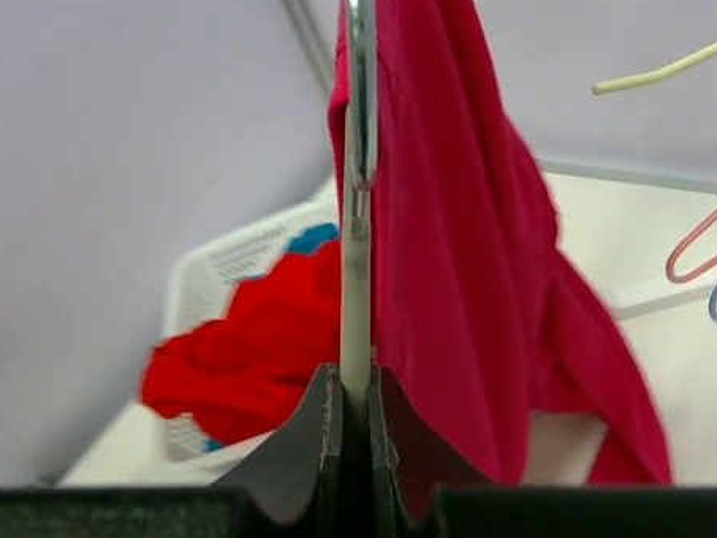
[request] Of the two, point <203, 285> and point <43, 46>, which is closest to the camera?
[reply] Point <43, 46>, I think.
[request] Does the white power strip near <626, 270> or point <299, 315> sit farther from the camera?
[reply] I can't see the white power strip here.
[request] Where in the image can you see any bar?
[reply] <355, 277>
